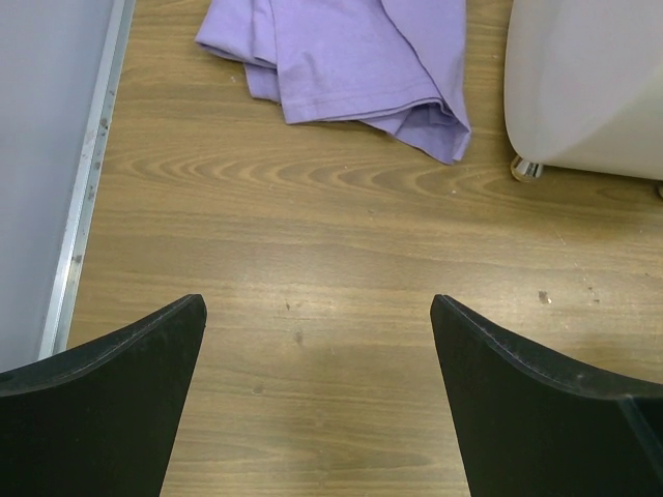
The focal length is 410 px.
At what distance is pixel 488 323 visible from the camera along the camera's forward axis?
0.112 m

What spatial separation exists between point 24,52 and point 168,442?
33.9 cm

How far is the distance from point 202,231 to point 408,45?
0.714 feet

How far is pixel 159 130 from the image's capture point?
33.5cm

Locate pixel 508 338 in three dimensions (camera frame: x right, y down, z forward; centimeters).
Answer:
(4.3, 2.1, 10.0)

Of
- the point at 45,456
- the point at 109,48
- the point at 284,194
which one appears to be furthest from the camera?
the point at 109,48

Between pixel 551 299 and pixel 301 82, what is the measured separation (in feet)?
0.858

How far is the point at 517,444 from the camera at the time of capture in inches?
3.25

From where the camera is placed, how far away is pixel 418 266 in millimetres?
319

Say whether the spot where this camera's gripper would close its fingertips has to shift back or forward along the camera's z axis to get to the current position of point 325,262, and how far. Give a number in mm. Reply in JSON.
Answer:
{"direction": "forward", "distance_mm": 169}

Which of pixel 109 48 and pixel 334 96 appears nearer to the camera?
pixel 334 96

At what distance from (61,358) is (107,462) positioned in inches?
0.96

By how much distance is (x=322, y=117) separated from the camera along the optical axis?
0.325 m

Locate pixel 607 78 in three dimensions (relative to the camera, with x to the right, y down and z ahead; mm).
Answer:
(131, -84, 192)

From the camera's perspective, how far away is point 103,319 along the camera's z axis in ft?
1.001

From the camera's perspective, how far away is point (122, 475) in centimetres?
9.2

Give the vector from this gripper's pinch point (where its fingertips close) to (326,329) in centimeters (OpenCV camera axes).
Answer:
(0.1, 3.9, 15.9)

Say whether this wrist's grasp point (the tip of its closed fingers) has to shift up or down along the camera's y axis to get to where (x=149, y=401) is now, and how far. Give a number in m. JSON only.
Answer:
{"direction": "down", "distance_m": 0.020}

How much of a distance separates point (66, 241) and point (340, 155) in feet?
0.782

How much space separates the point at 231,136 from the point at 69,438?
0.295m

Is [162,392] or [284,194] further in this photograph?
[284,194]

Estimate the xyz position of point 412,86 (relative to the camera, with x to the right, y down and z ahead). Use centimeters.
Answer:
(6.0, -12.7, 30.7)

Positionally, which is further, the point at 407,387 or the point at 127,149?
the point at 127,149

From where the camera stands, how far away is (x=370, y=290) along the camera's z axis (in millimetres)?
315

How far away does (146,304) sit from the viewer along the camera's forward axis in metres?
0.308

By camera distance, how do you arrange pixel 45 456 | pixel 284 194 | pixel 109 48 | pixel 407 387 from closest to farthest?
pixel 45 456 < pixel 407 387 < pixel 284 194 < pixel 109 48

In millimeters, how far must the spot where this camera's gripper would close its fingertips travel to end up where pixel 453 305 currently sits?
49
